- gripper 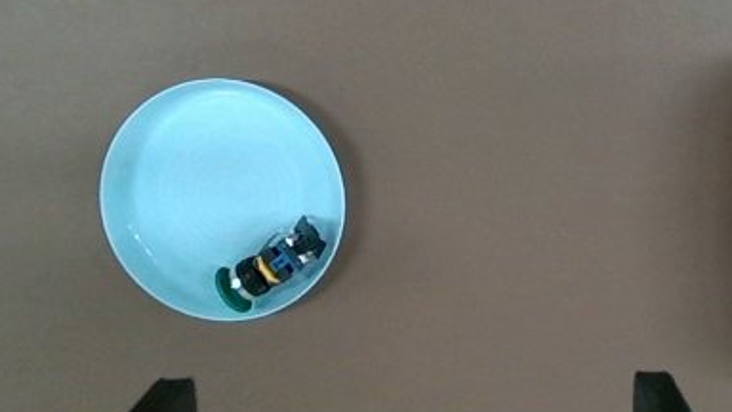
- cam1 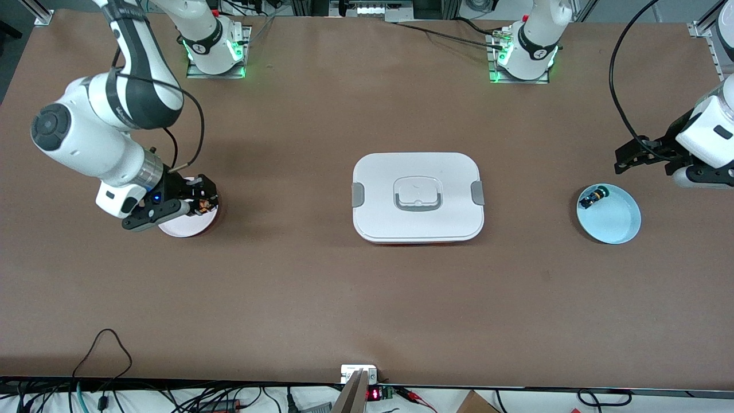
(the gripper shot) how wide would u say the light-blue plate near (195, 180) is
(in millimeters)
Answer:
Approx. 188mm.
